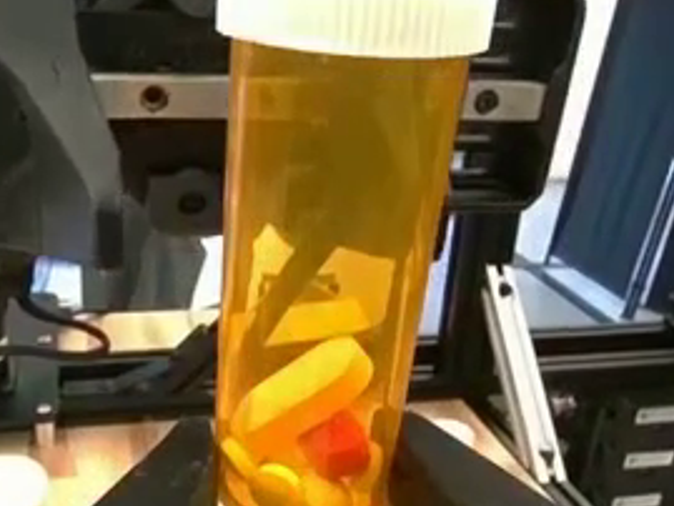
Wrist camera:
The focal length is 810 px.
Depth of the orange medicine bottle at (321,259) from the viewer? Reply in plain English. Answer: The scene depth at the orange medicine bottle at (321,259) is 8.5 centimetres.
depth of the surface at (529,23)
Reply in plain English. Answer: Relative to the camera, the surface at (529,23) sits at a depth of 22.0 centimetres.
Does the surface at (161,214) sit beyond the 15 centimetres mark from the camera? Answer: Yes.
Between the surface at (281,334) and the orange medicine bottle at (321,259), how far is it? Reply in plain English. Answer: The estimated distance from the surface at (281,334) to the orange medicine bottle at (321,259) is 1.0 centimetres.
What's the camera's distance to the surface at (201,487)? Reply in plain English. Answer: Seen from the camera, the surface at (201,487) lies at a depth of 8.0 centimetres.
